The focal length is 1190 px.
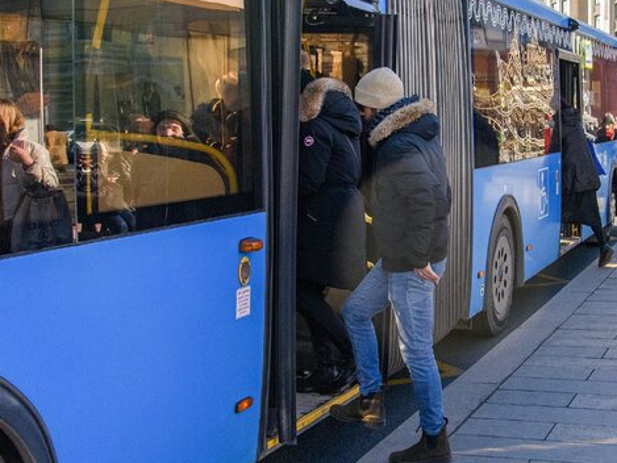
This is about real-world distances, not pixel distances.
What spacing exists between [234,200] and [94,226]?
3.49 feet

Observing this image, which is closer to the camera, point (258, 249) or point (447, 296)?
point (258, 249)

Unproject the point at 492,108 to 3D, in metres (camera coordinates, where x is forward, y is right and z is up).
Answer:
(9.03, 1.40, 0.94)

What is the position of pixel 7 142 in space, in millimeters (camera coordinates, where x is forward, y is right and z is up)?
(3395, -858, 253)

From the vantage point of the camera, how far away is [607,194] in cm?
1413

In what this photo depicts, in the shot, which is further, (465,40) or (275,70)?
(465,40)

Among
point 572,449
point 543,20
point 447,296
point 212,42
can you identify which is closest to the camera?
point 212,42

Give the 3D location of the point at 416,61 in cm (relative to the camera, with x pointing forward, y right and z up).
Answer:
(733, 67, 105)

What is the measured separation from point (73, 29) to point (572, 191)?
9146mm

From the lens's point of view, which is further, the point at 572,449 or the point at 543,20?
the point at 543,20

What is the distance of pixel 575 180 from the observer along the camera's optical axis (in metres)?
12.1

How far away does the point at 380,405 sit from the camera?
624 centimetres

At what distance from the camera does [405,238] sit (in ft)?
18.1

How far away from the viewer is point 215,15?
4637 mm

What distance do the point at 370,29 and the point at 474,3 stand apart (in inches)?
81.1

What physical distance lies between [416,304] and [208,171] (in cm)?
149

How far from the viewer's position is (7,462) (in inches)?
134

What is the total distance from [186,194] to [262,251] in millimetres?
689

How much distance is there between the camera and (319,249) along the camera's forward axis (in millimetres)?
6190

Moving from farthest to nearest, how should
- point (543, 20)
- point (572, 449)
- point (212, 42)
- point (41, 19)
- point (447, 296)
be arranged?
point (543, 20) > point (447, 296) > point (572, 449) > point (212, 42) > point (41, 19)

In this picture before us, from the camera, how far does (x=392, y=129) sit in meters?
5.59

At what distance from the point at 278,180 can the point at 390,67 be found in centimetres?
199

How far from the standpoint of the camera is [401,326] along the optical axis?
5654 millimetres
